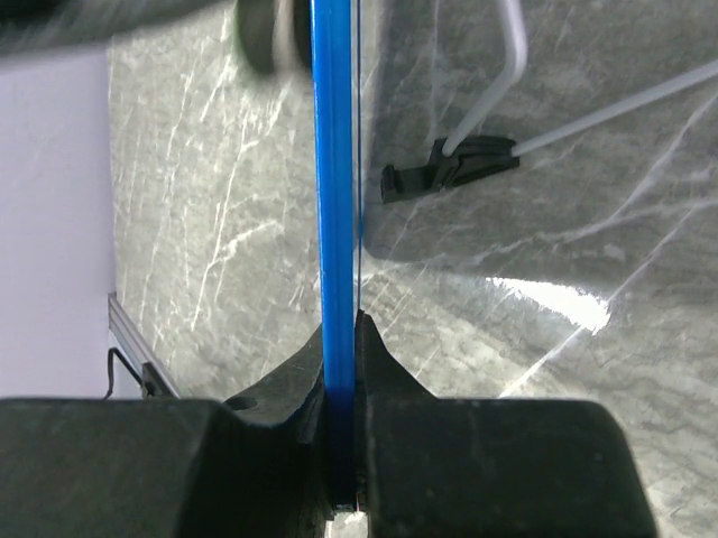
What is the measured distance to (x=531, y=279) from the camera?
21.2 cm

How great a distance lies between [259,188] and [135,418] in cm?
35.8

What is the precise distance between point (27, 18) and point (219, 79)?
0.315 m

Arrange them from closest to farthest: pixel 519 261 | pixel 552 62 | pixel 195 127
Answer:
pixel 552 62, pixel 519 261, pixel 195 127

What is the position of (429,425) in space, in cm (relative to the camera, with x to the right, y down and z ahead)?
(0.5, 1.2, 3.3)

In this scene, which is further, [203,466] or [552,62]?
[552,62]

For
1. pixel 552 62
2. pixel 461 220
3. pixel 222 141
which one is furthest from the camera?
pixel 222 141

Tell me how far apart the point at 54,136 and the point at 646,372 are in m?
0.767

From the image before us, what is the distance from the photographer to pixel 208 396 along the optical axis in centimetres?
52.8

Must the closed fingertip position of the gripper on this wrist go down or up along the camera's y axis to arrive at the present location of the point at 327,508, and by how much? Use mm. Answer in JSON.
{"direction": "down", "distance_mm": 28}

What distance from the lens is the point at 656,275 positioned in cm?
17.3

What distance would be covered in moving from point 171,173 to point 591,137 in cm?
46.0

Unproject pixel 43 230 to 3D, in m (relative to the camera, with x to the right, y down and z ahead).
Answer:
(-0.504, -0.057, 0.677)

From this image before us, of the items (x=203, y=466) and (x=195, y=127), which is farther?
(x=195, y=127)

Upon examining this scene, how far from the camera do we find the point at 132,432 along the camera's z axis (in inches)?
1.29

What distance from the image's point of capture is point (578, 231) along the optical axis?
19.3 centimetres

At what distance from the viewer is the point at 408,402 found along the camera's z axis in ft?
0.116

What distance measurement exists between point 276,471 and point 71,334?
89.6cm

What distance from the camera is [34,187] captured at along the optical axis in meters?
0.645

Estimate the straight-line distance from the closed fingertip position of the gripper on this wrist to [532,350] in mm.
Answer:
112

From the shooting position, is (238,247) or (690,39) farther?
(238,247)

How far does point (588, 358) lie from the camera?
0.197m

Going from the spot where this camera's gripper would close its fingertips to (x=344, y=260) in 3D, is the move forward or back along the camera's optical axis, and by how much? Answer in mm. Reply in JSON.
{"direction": "back", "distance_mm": 69}

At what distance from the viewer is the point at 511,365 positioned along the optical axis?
22.6cm

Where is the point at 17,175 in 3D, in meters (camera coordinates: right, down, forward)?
(-0.504, -0.132, 0.627)

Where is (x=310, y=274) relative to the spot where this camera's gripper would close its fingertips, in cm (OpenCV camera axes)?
(-3.9, -1.3, 19.1)

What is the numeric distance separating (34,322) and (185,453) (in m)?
0.887
